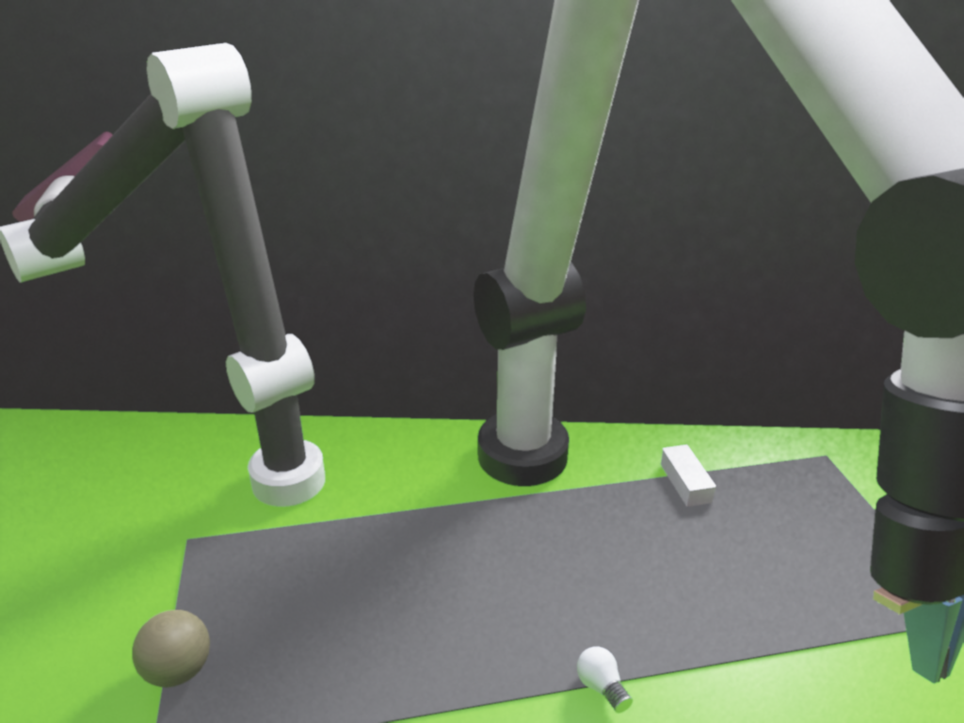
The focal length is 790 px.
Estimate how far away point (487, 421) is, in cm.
85.4
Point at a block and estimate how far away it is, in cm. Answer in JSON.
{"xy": [687, 475], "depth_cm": 79.6}
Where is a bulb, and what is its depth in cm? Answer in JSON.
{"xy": [603, 677], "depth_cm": 59.6}
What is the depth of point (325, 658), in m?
0.638
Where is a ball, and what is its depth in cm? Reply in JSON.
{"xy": [170, 649], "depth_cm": 58.7}
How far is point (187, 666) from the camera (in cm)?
59.4
